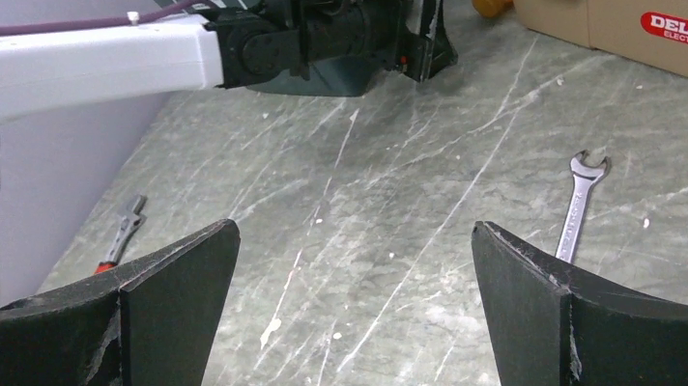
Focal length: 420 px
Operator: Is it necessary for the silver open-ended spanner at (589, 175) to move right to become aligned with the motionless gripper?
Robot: no
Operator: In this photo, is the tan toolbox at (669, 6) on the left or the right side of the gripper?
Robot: right
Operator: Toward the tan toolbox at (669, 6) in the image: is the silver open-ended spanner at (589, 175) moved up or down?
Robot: up
